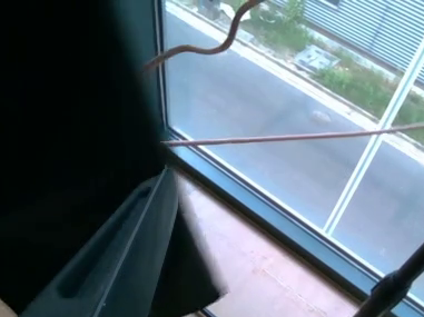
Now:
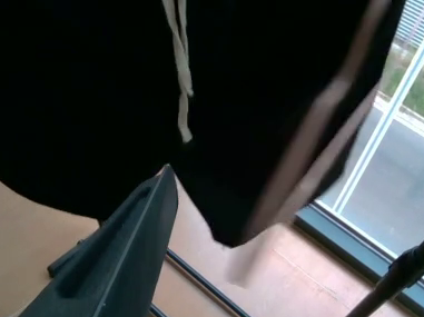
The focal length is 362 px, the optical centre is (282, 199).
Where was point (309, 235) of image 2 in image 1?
[300, 255]
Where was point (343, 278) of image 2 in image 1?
[333, 298]
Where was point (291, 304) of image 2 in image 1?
out of view
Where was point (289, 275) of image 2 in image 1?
[281, 295]
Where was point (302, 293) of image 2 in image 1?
[293, 313]
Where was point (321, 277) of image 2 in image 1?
[312, 297]
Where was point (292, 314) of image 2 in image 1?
out of view
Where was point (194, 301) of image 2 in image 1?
out of view
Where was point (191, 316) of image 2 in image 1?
out of view
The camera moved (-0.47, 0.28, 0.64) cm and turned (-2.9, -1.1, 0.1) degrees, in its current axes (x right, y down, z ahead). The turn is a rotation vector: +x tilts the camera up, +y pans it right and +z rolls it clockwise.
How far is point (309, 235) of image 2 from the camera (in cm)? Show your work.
Same point in image 1: (300, 255)
Lens distortion: small
With the camera's turn undone = (300, 255) rotated by (2.9, 1.1, -0.1) degrees = (307, 236)
Disparity in x = 307 - 309 = -2 px, too small to triangulate
Depth: about 131.9 cm
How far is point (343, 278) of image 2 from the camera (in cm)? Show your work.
Same point in image 1: (333, 298)
Lens distortion: small
With the camera's turn undone = (333, 298) rotated by (2.9, 1.1, -0.1) degrees = (340, 279)
Disparity in x = 340 - 343 = -3 px, too small to triangulate
Depth: about 124.8 cm
